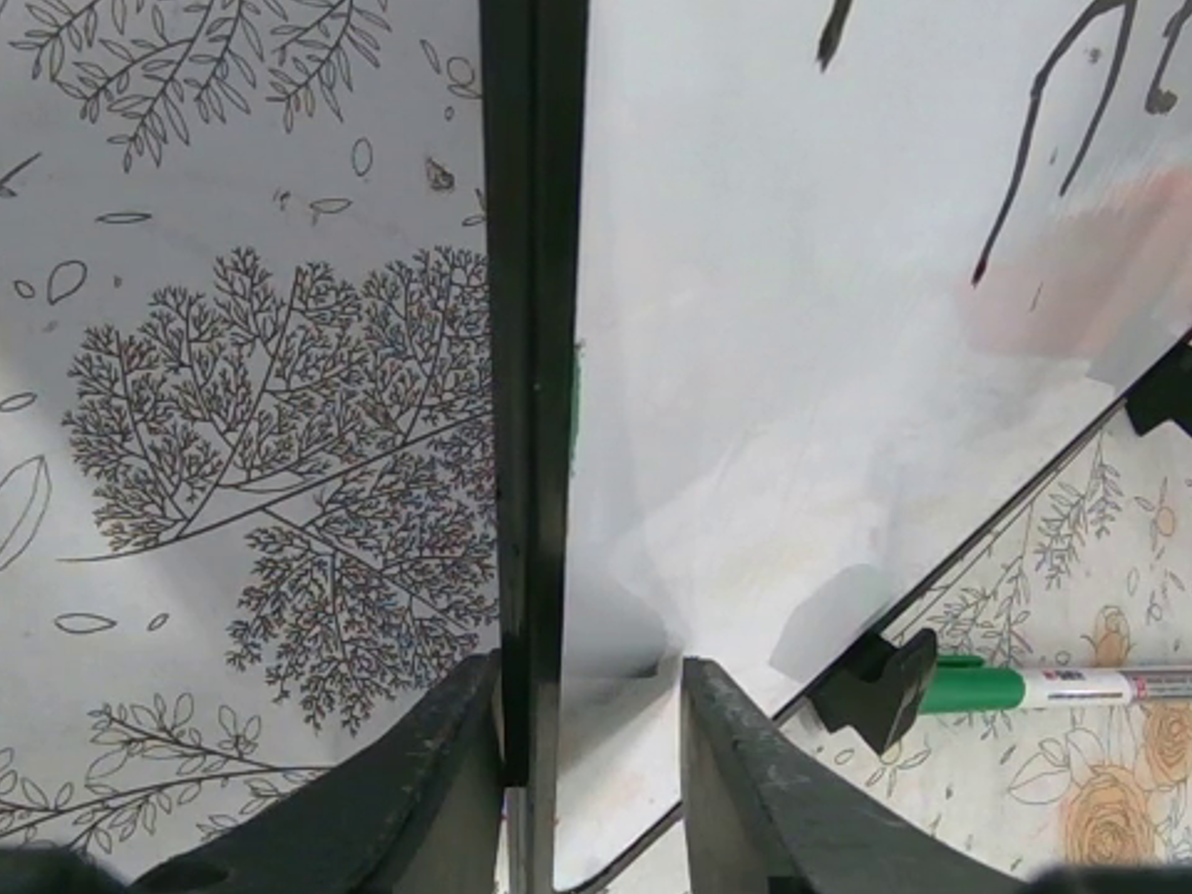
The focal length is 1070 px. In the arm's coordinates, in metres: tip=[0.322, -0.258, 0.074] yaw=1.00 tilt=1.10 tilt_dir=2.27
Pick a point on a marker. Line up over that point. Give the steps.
Marker: pixel (969, 686)
Spot straight below the gripper: (590, 681)
Offset right in the picture ≈ 0.135 m
Offset up in the picture ≈ 0.001 m
Picture right, in the arm's axes = (cos(yaw), sin(yaw)) = (cos(1.00), sin(1.00)) = (0.540, 0.841)
Picture up, in the arm's axes = (-sin(yaw), cos(yaw)) = (-0.841, 0.540)
Move = offset right × picture right + offset up × picture up = 0.135 × (0.540, 0.841) + 0.001 × (-0.841, 0.540) = (0.072, 0.114) m
Goal = tip + move = (0.322, -0.258) + (0.072, 0.114) = (0.394, -0.144) m
Distance to move = √(0.072² + 0.114²) = 0.135 m
Already lined up (within 0.02 m)? 0.135 ≥ 0.02, so no
